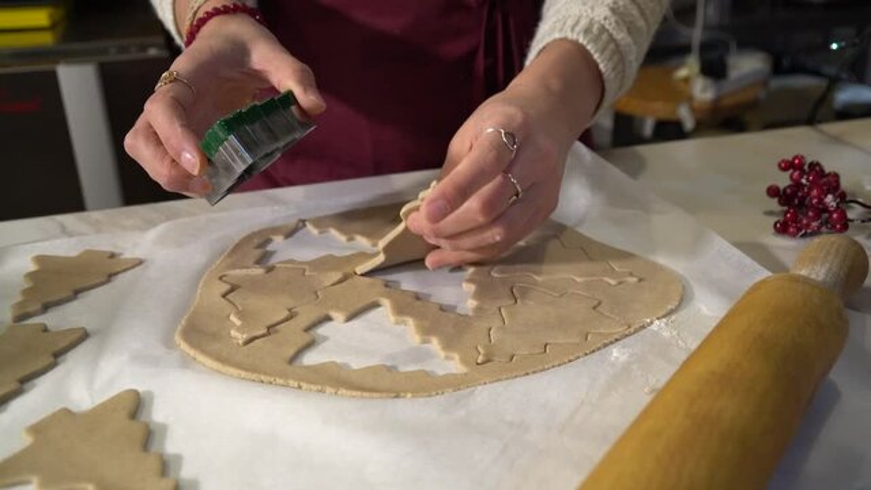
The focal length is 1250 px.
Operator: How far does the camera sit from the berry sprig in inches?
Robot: 34.4 inches.
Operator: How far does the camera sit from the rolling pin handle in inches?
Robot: 28.8 inches.
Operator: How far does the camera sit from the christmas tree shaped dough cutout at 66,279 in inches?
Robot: 32.1 inches.
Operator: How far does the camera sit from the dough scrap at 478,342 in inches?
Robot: 29.5 inches.
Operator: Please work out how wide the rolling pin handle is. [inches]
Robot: 1.2 inches.
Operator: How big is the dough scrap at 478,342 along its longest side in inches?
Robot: 12.4 inches.
